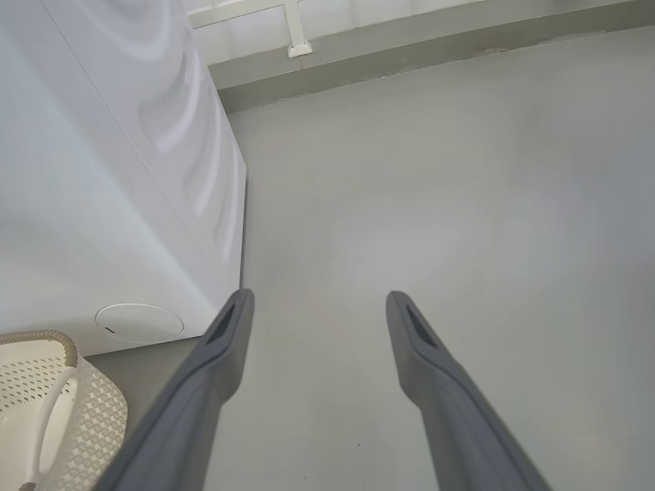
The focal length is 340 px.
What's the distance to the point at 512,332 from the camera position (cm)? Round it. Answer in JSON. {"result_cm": 40}
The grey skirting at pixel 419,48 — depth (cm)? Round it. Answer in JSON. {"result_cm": 85}
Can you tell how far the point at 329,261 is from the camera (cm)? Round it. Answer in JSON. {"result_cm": 52}
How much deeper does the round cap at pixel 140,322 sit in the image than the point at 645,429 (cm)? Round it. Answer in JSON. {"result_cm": 10}
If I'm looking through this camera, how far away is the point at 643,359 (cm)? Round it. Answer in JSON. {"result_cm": 36}
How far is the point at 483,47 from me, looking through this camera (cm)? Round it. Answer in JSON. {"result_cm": 87}
